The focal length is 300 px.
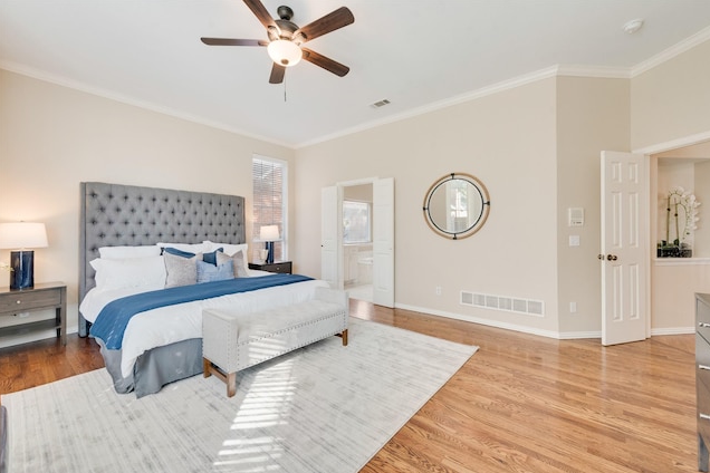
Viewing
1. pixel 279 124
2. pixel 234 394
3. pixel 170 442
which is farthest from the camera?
pixel 279 124

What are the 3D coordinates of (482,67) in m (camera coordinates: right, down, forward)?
(1.42, -1.87, 3.27)

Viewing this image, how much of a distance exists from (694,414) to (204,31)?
15.6ft

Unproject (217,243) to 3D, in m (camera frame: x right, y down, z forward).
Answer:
(-2.11, 0.11, 4.55)

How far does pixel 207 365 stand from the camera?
2461 millimetres

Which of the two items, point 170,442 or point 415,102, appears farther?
point 415,102

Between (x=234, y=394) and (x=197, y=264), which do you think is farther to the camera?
(x=197, y=264)

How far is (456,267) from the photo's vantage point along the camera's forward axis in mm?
4094

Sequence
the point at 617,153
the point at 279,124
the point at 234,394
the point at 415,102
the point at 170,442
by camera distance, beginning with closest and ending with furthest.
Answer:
the point at 170,442
the point at 234,394
the point at 617,153
the point at 415,102
the point at 279,124

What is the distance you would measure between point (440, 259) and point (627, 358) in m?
2.16

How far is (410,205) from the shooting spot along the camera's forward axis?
4.55m

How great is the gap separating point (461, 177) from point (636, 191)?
1.87 meters

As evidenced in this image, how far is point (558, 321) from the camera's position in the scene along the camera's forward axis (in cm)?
333

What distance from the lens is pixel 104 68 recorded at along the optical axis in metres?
3.21

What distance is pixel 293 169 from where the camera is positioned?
240 inches

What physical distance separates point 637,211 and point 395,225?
289cm

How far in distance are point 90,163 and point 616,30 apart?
5777 millimetres

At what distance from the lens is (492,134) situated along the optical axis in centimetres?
376

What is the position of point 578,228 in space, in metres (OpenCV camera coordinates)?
(2.56, -0.10, 3.36)

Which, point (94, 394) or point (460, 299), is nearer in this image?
point (94, 394)

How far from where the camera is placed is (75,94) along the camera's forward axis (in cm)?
352

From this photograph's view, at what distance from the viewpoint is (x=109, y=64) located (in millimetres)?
3123

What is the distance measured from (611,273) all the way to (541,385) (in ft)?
5.69
